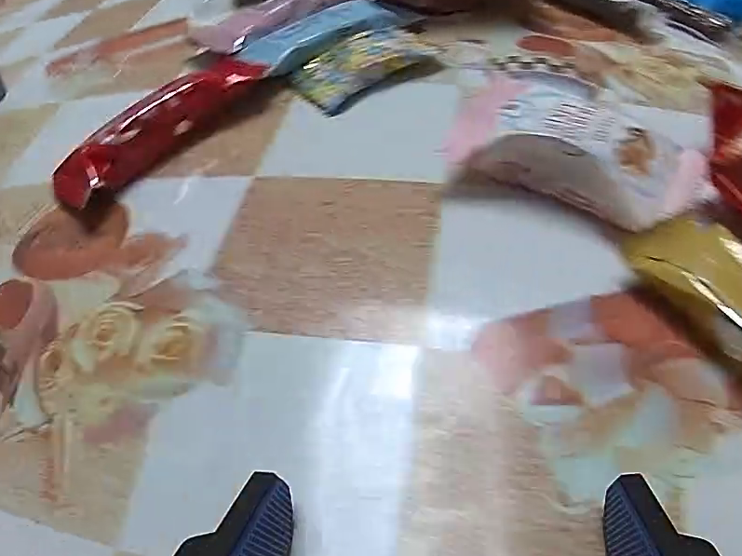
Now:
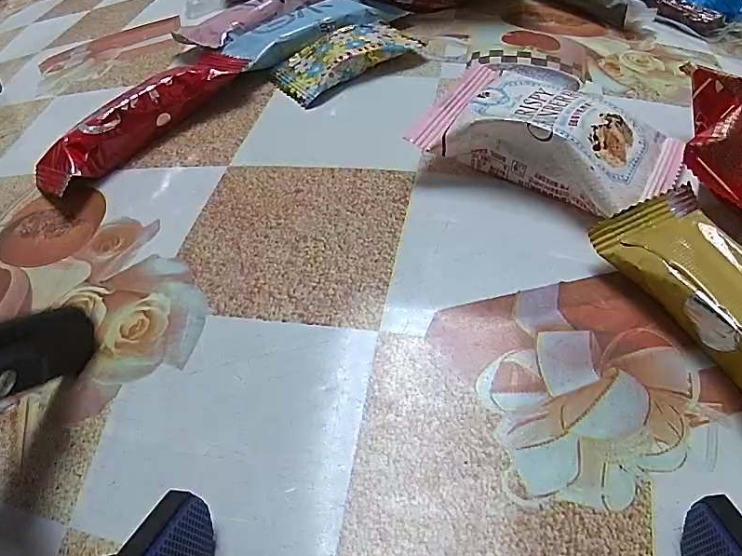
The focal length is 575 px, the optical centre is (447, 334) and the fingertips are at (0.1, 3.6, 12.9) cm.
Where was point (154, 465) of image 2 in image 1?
[199, 485]
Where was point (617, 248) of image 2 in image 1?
[646, 263]
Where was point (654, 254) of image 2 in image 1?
[680, 269]
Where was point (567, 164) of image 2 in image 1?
[594, 178]
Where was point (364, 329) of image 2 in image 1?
[405, 344]
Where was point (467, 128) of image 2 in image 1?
[497, 142]
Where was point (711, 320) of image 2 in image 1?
[735, 334]
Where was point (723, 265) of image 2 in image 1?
out of view
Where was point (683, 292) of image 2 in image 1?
[709, 307]
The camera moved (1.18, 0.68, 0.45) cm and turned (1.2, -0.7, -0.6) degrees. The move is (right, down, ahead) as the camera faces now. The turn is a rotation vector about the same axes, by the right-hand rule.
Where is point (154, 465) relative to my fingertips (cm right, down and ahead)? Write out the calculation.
In image 1: (199, 485)
Lens distortion: too large to triangulate
Depth by eye: about 11.8 cm
Right of the camera: about -6.8 cm
Down from the camera: about 3.0 cm
Offset = (right, down, depth) - fingertips = (-6.8, 3.0, 11.8) - (0.1, 3.6, 12.9) = (-6.9, -0.6, -1.1) cm
Would closing now pinch that exact spot? no
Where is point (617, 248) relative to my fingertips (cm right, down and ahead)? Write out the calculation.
In image 1: (646, 263)
Lens distortion: too large to triangulate
Depth by eye: about 14.3 cm
Right of the camera: about 4.4 cm
Down from the camera: about -2.2 cm
Offset = (right, down, depth) - fingertips = (4.4, -2.2, 14.3) - (0.1, 3.6, 12.9) = (4.3, -5.8, 1.4) cm
Would closing now pinch that exact spot? no
